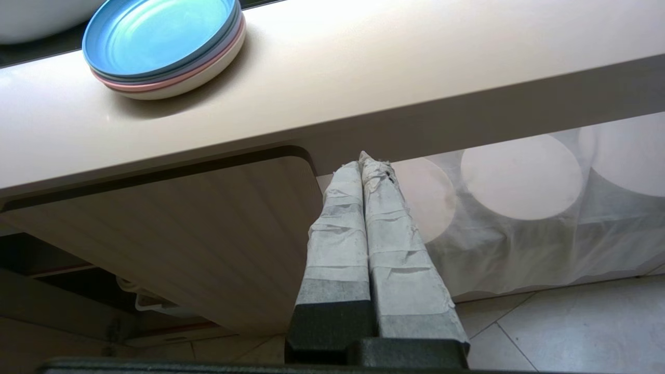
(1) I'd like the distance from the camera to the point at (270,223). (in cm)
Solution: Its depth is about 46.9 cm.
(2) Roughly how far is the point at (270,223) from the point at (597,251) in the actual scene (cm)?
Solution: Roughly 74.5 cm.
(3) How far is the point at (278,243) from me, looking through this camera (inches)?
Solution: Looks like 20.6 in.
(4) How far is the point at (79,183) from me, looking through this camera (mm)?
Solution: Looks like 374 mm.
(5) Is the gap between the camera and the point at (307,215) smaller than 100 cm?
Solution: Yes.
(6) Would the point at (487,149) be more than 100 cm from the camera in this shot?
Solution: No.
